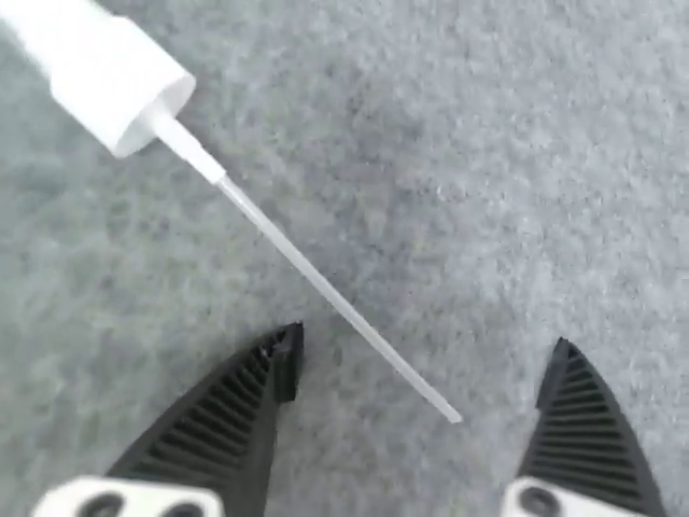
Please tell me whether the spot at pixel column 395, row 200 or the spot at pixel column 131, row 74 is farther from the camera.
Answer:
The spot at pixel column 395, row 200 sits farther back.
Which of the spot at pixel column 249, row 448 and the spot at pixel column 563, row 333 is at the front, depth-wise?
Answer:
Going with the spot at pixel column 249, row 448.
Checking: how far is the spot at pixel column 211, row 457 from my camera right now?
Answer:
86 mm or so.
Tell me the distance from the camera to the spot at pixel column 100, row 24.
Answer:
It's 106 mm away.
